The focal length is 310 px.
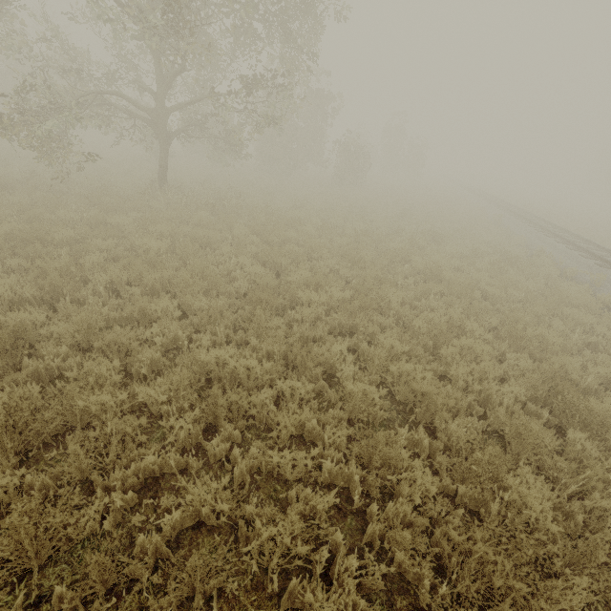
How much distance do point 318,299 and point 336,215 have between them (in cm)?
921

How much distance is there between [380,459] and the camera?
376 cm

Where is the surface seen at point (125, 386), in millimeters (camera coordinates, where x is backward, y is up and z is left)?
(-4469, -1180, 2632)

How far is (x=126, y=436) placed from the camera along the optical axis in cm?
345

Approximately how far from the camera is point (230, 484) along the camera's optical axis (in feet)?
11.4

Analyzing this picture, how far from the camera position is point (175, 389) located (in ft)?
14.3

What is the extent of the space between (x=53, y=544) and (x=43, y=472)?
2.33 feet

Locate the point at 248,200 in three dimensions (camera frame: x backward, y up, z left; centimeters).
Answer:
(-1418, 490, 264)

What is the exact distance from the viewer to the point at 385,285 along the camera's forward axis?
23.8ft

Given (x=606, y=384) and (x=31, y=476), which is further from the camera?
(x=606, y=384)

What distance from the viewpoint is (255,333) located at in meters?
5.64

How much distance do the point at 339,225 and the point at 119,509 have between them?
473 inches

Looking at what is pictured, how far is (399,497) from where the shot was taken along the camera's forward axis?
348 centimetres

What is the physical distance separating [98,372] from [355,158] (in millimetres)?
24073

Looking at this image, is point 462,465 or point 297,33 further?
point 297,33

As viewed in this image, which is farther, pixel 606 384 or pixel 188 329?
pixel 606 384

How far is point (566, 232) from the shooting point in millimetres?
18109

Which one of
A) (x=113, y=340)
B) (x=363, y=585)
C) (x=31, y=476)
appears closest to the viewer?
(x=363, y=585)

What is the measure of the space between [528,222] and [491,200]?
920 centimetres

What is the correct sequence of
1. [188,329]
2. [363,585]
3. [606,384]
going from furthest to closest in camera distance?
[606,384] > [188,329] > [363,585]

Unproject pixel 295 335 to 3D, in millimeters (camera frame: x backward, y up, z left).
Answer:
(-5625, -554, 185)

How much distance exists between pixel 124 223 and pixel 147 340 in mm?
5620
